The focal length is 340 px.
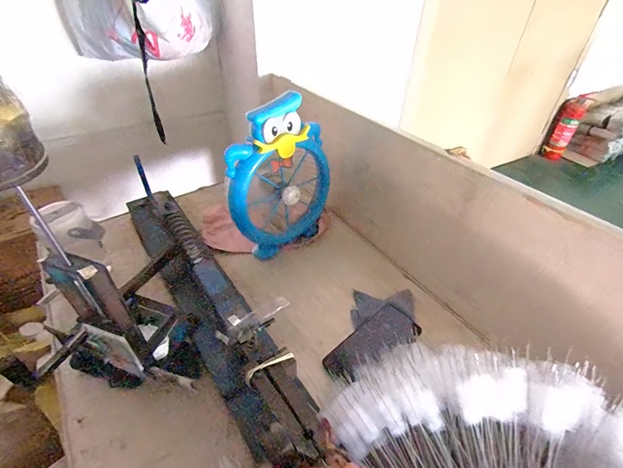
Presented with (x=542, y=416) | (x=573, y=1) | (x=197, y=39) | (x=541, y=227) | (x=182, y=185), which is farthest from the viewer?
(x=573, y=1)

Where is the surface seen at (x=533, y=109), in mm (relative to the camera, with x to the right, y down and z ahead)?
(1509, -843, 2328)

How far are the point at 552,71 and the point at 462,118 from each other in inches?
23.74

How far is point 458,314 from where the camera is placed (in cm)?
62.2

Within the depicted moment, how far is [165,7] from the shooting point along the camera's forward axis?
696 mm

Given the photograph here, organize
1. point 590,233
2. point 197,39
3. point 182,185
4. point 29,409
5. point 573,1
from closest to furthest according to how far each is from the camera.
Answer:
point 590,233 → point 29,409 → point 197,39 → point 182,185 → point 573,1

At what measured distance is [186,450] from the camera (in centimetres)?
46.2

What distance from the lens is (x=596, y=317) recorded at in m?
0.436

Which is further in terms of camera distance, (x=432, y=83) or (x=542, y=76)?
(x=542, y=76)

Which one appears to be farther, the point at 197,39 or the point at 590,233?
the point at 197,39

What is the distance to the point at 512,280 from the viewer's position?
52.5 centimetres

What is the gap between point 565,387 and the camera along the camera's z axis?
0.339 metres

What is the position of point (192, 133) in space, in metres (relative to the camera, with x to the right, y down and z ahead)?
(-0.457, -0.386, 1.320)

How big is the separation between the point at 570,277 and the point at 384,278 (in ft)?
1.021

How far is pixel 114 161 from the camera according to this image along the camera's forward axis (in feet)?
3.953

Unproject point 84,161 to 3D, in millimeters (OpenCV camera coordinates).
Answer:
(-754, -242, 1138)

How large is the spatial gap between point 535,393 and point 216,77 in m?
1.206

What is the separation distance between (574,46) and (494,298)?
2.292 m

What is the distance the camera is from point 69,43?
94.8 centimetres

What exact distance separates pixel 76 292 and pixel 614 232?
61.3 centimetres

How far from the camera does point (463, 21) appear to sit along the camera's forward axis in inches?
63.65

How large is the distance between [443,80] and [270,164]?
157.4cm

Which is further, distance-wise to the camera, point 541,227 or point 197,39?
point 197,39
